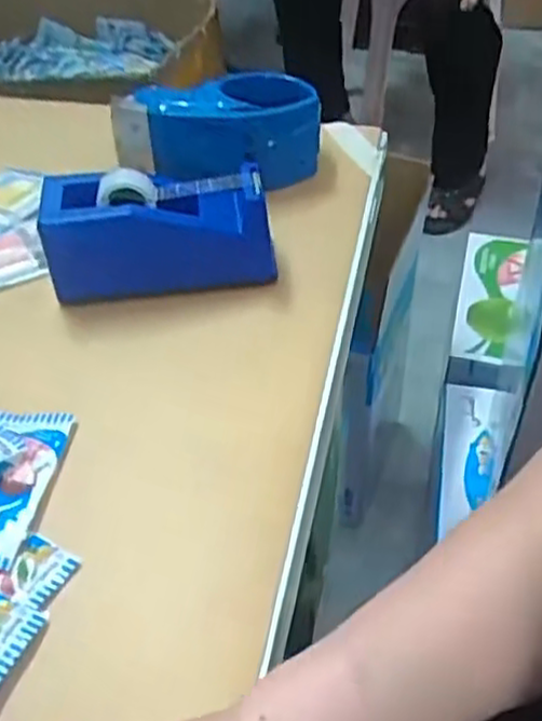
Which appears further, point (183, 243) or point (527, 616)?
point (183, 243)

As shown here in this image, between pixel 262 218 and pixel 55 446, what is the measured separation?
0.195 metres

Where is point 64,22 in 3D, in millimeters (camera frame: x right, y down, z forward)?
(-407, -667, 1550)

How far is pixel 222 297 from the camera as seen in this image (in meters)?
0.532

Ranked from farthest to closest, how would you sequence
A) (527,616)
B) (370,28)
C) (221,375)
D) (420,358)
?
1. (370,28)
2. (420,358)
3. (221,375)
4. (527,616)

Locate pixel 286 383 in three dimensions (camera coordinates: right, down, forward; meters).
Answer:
(0.009, 0.014, 0.464)

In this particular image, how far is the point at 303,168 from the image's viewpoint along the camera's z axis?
0.627 meters

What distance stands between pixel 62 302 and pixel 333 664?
13.23 inches

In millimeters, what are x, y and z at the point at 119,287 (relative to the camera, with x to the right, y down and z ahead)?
(-102, -49, 526)

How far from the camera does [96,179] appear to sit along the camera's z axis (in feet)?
1.690

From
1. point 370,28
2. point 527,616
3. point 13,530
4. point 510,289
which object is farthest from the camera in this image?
point 370,28

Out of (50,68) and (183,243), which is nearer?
(183,243)

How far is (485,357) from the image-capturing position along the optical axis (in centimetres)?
106.4

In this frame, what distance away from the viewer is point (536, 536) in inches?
12.62

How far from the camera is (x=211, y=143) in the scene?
1.946 feet

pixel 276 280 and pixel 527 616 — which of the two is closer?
pixel 527 616

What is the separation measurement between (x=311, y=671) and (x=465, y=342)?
0.866m

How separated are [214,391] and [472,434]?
572mm

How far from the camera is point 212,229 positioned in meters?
0.509

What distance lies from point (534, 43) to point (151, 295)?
72.39 inches

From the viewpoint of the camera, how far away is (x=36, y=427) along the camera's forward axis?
0.449 metres

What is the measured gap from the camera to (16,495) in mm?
411

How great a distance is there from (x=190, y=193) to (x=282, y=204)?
129 mm
